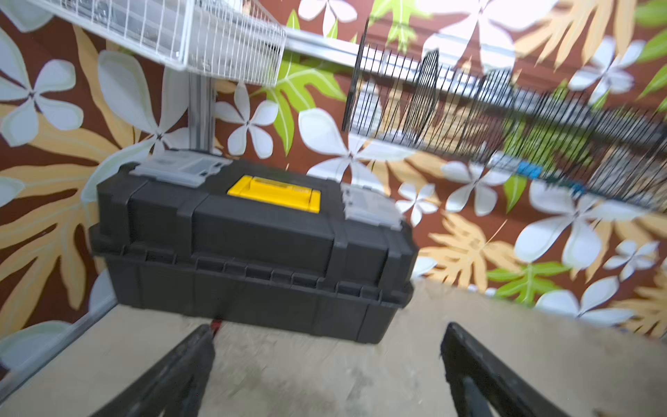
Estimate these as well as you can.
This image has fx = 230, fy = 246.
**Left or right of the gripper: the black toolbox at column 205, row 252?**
Left.

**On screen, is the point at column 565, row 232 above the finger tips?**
Yes.

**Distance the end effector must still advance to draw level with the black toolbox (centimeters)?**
16.8 cm.

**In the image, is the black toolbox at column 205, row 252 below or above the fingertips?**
Above.

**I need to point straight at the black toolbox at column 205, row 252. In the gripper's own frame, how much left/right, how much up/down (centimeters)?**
Left: 15.4 cm, down: 9.0 cm.

